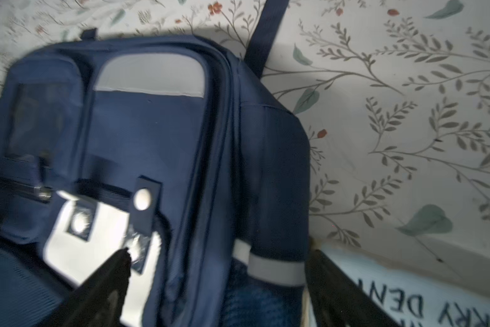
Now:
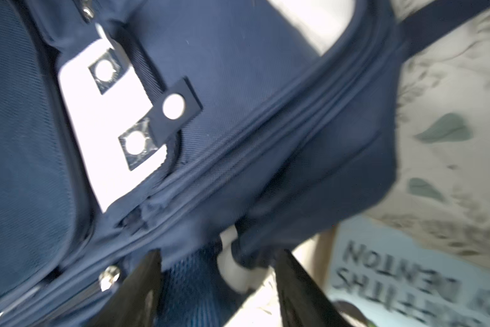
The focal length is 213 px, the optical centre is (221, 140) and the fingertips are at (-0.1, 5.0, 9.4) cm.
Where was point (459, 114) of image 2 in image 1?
[436, 205]
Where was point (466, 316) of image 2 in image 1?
out of view
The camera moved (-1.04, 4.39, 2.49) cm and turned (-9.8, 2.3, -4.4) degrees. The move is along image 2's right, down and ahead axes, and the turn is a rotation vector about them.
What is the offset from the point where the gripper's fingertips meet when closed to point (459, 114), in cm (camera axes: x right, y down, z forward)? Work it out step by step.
In image 1: (436, 205)
Lens distortion: small, but non-square pixels can throw off triangulation
Depth by eye: about 13.9 cm
Right of the camera = (x - centre x) * depth / focal length = (459 - 221) * 13.9 / 213 = 15.5 cm
Down from the camera = (y - centre y) * depth / focal length = (114 - 140) * 13.9 / 213 = -1.7 cm
From the fingertips = (right, down, depth) - fingertips = (15.5, -1.7, 13.9) - (-0.1, 5.0, 9.4) = (15.6, -6.7, 4.5) cm
Between the fingers? no
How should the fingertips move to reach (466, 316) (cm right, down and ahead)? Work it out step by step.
In image 1: out of view, so can't triangulate
Depth by eye: about 10.4 cm
Right of the camera: about 12.0 cm
Down from the camera: about 8.1 cm
From the fingertips = (right, down, depth) - fingertips = (12.0, 8.1, 10.4) - (-0.1, 5.0, 9.4) = (12.1, 3.1, 1.0) cm
Between the fingers? no
